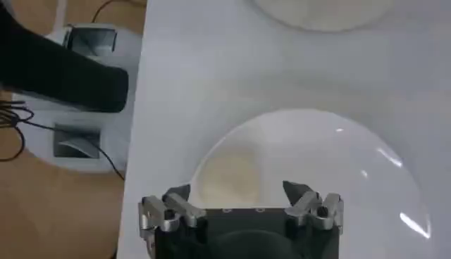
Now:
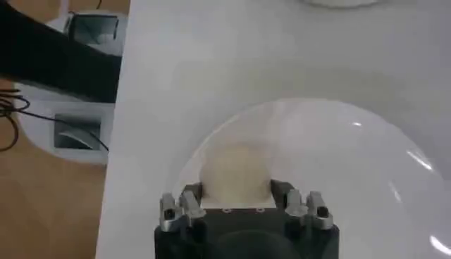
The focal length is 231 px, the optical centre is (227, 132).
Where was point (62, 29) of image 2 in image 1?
[61, 42]
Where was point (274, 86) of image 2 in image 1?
[269, 99]
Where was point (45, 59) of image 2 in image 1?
[49, 72]
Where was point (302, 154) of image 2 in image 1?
[295, 157]
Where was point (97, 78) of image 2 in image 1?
[97, 89]
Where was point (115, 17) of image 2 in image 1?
[113, 30]
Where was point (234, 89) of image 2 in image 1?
[235, 102]
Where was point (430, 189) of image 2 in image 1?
[402, 184]
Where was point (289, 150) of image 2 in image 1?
[284, 154]
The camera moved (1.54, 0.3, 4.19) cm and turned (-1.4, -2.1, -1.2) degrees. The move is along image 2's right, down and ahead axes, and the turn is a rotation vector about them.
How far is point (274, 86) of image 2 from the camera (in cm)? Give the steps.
Match in image 1: (269, 99)
Lens distortion: small
Corrected for the turn = (269, 99) rotated by (1.4, 2.1, 1.2) degrees = (279, 94)
Disparity in y = 94 - 86 = 8 px, too small to triangulate
Depth ≈ 28.6 cm
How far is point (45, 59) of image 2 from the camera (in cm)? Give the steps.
Match in image 1: (49, 72)
Lens distortion: small
Corrected for the turn = (49, 72) rotated by (1.4, 2.1, 1.2) degrees = (62, 64)
Disparity in x = 62 - 45 = 17 px
Pixels from centre = 62 - 227 = -165 px
Depth = (focal length × move right - pixels from centre × move ahead) / disparity = (231 × 1.54 - (-165) × 4.19) / 17 = (355.74 - (-691.35)) / 17 = 1047.09 / 17 = 61.6 cm
